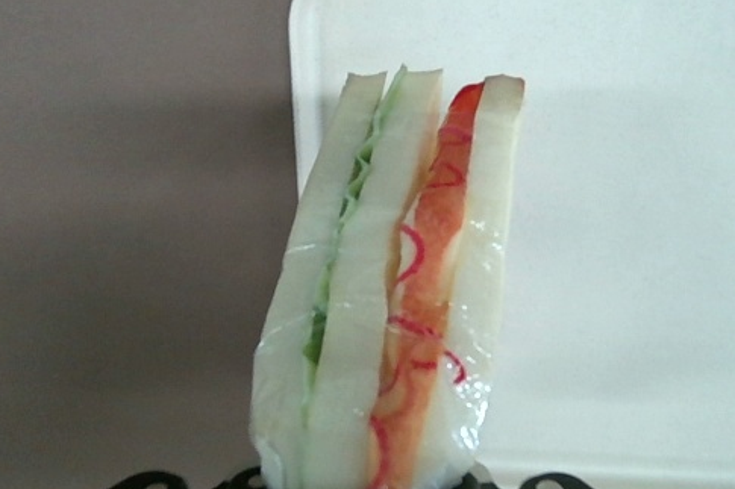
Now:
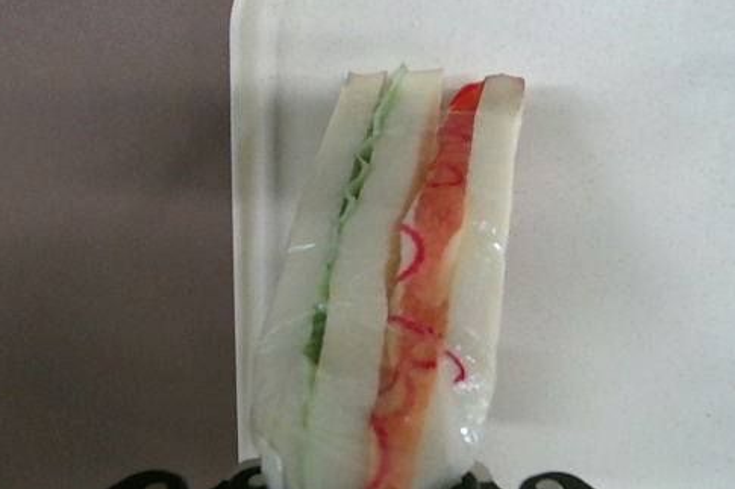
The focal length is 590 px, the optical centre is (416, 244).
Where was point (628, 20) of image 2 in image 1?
[565, 1]
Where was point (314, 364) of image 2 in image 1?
moved
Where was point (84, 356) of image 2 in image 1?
[178, 285]
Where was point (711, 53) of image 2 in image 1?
[623, 20]
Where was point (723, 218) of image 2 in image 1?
[642, 135]
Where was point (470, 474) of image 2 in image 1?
on the gripper
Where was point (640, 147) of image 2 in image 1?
[581, 89]
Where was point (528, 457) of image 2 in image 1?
[520, 325]
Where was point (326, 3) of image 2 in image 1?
[353, 3]
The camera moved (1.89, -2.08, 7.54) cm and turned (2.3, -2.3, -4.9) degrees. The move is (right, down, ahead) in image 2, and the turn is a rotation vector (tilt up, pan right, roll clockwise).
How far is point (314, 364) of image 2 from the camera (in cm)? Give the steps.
In image 1: it moved, so can't triangulate
Depth by eye: about 12.0 cm
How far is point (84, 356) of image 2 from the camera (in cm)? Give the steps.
In image 1: (178, 285)
Lens distortion: small
With the camera's turn undone = (178, 285) rotated by (-2.3, 2.3, 4.9) degrees = (201, 289)
Shift in x = 201 - 84 = 117 px
Pixels from centre = 201 - 416 = -215 px
Depth = (focal length * move right - pixels from centre * move ahead) / shift = (590 * 1.89 - (-215) * 7.54) / 117 = (1115.1 - (-1621.1)) / 117 = 2736.2 / 117 = 23.4 cm
